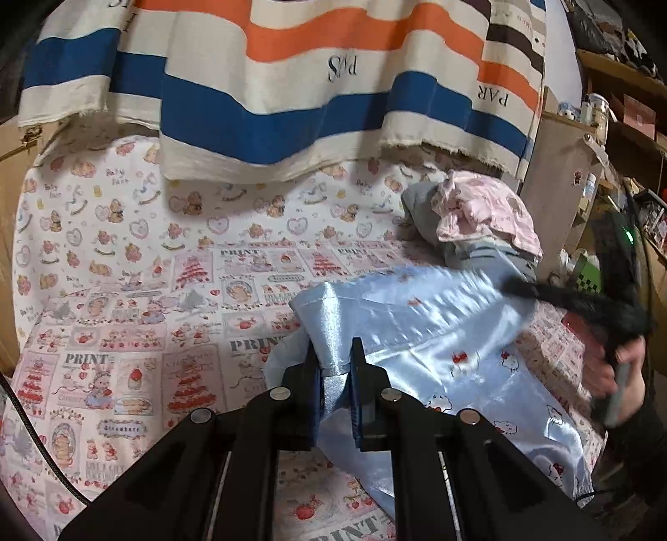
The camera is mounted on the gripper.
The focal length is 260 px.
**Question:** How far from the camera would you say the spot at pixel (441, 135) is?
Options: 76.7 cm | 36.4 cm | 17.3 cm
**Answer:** 36.4 cm

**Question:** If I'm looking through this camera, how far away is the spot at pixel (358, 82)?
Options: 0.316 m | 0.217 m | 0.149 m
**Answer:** 0.316 m

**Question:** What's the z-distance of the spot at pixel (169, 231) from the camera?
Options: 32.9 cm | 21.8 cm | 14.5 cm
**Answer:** 32.9 cm

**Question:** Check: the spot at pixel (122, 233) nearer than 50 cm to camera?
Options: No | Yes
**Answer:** Yes

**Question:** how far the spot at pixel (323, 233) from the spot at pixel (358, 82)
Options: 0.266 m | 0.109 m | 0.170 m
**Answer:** 0.266 m

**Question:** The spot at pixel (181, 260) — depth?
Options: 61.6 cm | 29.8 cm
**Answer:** 29.8 cm

